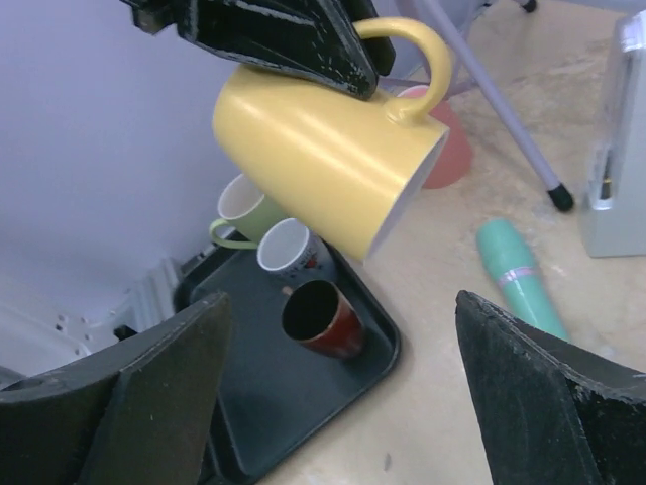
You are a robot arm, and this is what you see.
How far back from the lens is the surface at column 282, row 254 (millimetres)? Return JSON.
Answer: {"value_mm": 498}
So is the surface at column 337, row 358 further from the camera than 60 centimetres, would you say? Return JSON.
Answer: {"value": false}
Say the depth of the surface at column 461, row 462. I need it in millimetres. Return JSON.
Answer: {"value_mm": 359}
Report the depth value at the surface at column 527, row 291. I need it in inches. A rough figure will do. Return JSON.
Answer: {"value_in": 15}
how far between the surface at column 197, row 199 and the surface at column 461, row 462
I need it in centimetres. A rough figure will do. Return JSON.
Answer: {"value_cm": 55}
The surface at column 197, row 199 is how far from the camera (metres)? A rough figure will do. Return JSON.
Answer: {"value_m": 0.72}
